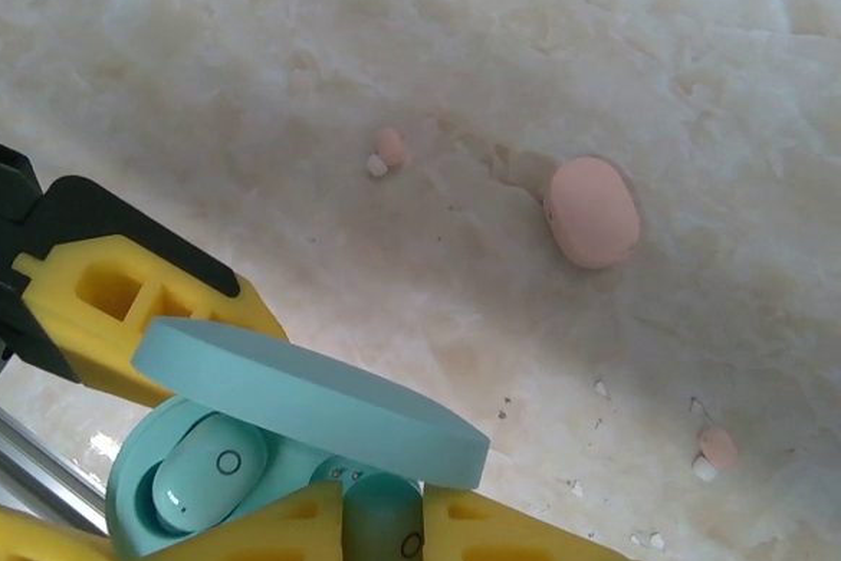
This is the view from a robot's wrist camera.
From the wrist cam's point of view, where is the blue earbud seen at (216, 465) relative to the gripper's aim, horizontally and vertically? You'd go 2.9 cm to the left and 0.5 cm up.
